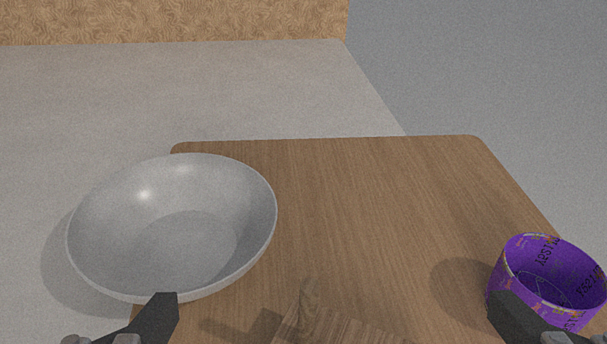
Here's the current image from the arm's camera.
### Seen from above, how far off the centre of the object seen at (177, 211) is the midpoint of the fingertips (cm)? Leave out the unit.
19.7

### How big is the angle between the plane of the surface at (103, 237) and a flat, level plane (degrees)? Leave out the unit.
44

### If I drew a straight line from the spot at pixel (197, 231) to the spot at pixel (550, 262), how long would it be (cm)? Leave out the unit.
31.1

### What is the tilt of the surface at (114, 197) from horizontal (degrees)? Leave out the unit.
56

